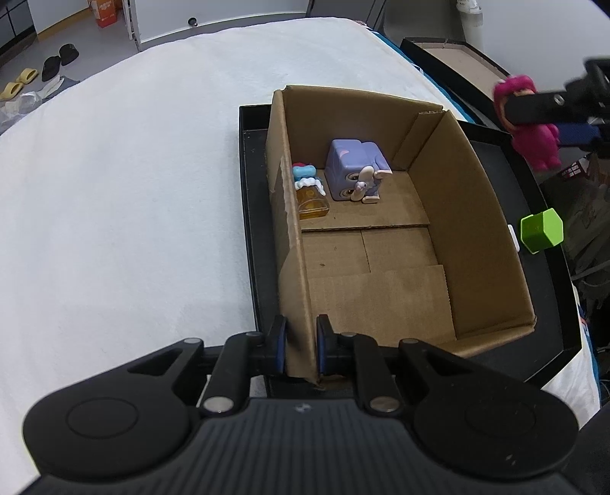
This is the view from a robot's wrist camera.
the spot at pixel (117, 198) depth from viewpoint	225 millimetres.
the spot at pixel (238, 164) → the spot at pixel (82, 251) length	173 millimetres.
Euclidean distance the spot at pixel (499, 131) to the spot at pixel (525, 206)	120 millimetres.
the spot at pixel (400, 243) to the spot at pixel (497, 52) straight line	870 millimetres.
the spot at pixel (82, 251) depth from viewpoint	201 millimetres.
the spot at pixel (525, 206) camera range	321 millimetres.
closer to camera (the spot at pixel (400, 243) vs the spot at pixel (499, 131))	The spot at pixel (400, 243).
